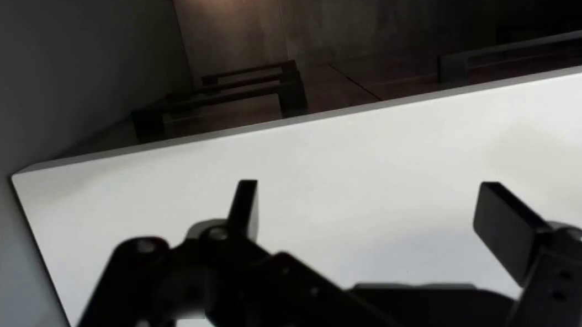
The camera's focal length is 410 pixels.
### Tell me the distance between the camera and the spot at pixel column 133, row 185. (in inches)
The camera is 16 inches from the spot at pixel column 133, row 185.

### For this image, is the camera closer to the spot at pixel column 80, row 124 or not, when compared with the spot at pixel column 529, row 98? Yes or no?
No

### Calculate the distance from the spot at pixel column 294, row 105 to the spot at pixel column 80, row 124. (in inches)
Somewhere around 12 inches.

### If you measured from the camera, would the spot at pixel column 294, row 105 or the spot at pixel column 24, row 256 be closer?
the spot at pixel column 24, row 256

